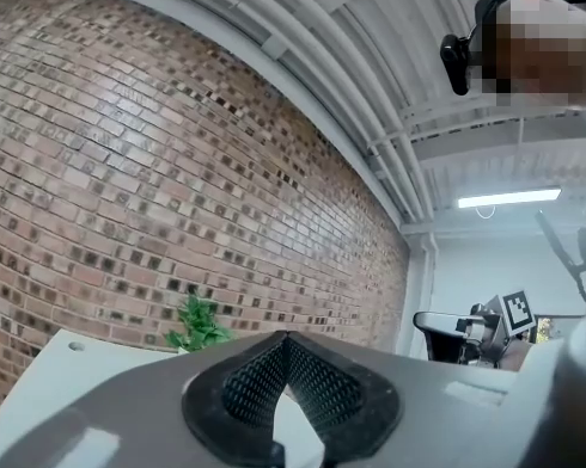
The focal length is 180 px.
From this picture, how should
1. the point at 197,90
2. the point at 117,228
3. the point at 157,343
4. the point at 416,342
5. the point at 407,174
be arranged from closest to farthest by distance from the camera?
the point at 117,228 → the point at 157,343 → the point at 197,90 → the point at 407,174 → the point at 416,342

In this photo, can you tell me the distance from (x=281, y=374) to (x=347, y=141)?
190.1 cm

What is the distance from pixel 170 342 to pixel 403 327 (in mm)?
3358

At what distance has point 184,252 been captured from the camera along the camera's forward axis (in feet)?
2.157

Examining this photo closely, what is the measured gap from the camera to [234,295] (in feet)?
2.599

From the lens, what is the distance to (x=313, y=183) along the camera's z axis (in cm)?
124.4

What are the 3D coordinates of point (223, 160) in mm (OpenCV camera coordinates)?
(-329, -356, 800)

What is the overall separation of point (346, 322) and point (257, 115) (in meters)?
1.686

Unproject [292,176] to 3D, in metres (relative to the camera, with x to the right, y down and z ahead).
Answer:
(-0.002, -0.362, 1.102)

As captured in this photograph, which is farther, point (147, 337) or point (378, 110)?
point (378, 110)

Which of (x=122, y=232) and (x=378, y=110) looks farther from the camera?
(x=378, y=110)

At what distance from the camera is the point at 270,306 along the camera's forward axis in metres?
0.924

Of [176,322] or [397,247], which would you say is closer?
[176,322]

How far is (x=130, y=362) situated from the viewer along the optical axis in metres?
0.386

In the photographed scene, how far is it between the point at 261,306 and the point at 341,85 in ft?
5.161

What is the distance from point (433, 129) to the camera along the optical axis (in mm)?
1266

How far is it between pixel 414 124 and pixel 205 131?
1.639 meters

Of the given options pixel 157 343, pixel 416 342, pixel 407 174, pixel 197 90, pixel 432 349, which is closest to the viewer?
pixel 432 349

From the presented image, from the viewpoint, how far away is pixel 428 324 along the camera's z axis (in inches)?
8.41

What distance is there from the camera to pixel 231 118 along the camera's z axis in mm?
836

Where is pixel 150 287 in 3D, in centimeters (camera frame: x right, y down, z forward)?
(-54.0, 19.5, 55.1)

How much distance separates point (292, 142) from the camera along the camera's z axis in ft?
3.703

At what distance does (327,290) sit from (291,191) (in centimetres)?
74.3
